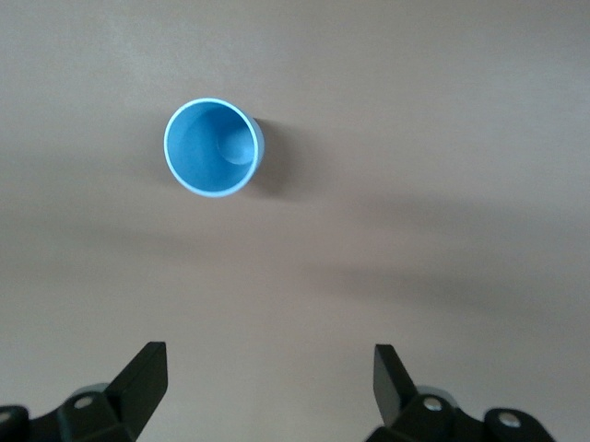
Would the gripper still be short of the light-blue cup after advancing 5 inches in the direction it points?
Yes
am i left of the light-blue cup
No
